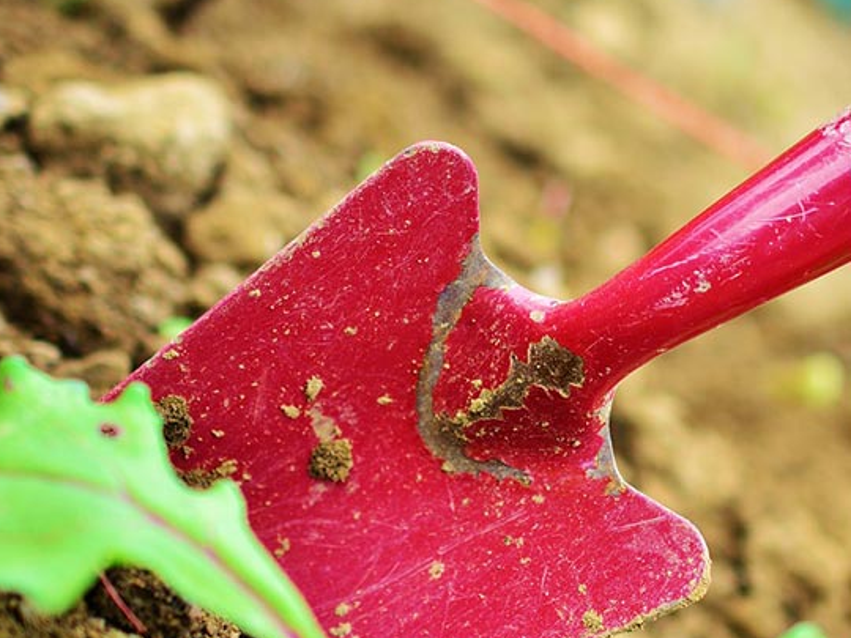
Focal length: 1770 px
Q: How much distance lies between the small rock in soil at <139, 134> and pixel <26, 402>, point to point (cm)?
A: 14.2 cm.
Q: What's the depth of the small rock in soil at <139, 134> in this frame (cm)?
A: 37.9 cm.
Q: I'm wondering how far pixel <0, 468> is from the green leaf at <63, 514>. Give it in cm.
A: 1.1 cm.
